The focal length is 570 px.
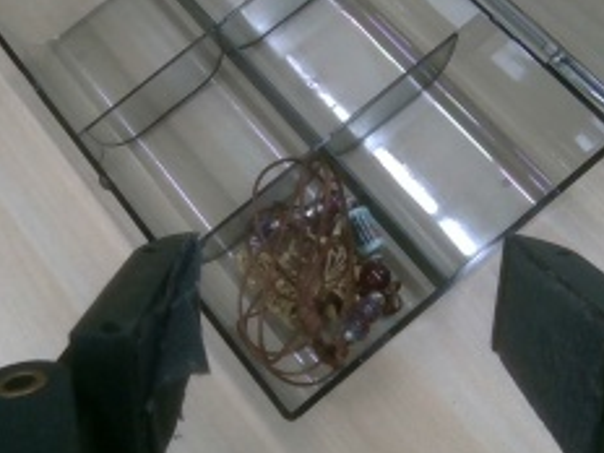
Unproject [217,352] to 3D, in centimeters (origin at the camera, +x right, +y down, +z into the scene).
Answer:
(-3.0, 4.5, 20.0)

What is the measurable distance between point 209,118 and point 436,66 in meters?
0.087

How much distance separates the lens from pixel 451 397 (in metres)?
0.189

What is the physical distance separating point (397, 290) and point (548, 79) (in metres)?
0.098

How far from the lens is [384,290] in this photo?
178 mm

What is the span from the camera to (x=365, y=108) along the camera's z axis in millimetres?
202

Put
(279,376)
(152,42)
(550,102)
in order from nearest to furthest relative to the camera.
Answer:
(279,376) < (550,102) < (152,42)

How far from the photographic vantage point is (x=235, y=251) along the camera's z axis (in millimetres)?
205

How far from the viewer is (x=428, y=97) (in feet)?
0.698

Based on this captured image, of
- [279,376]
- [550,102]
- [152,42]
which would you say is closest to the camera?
[279,376]

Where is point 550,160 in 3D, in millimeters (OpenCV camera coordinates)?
(89, -24, 203)

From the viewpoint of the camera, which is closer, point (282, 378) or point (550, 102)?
point (282, 378)

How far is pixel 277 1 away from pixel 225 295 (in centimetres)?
11.8

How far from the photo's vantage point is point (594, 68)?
8.24 inches

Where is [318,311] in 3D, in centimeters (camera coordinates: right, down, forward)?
(0.5, 2.7, 18.4)

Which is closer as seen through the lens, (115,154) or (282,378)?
(282,378)

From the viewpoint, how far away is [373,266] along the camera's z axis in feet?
0.584

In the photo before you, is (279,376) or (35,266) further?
(35,266)

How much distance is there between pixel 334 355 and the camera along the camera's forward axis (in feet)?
0.514

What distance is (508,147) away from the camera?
0.205m

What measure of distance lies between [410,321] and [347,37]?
0.368ft

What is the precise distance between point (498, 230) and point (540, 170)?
0.027m

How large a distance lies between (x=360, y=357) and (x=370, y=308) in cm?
1.5
